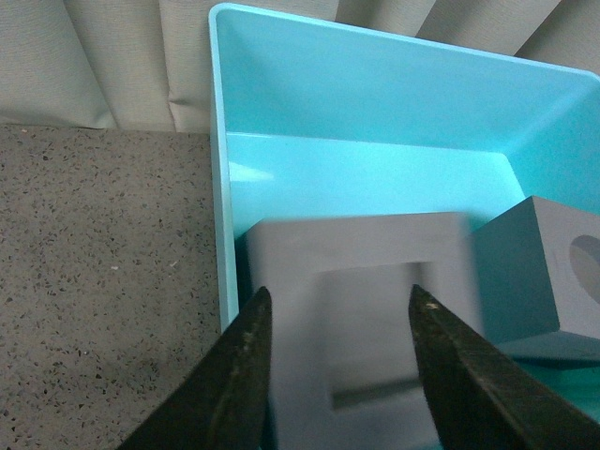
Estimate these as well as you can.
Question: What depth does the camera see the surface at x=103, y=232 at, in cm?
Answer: 24.0 cm

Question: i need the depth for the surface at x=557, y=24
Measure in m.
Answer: 0.322 m

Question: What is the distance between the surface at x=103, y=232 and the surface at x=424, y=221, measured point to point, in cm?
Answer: 19.8 cm

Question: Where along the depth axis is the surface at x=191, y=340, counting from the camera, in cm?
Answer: 22.5 cm

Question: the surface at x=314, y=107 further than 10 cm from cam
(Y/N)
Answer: Y

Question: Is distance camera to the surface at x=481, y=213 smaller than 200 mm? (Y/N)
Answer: N

